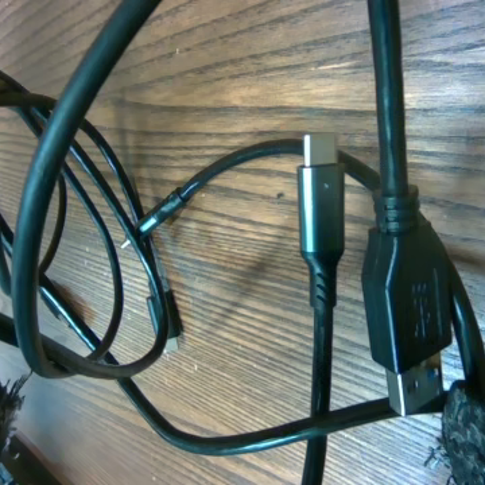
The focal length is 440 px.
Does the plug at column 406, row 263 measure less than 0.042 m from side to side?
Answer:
Yes
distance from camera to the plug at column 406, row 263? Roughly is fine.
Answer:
0.09 m
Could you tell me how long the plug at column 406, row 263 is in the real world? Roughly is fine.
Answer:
0.05 m
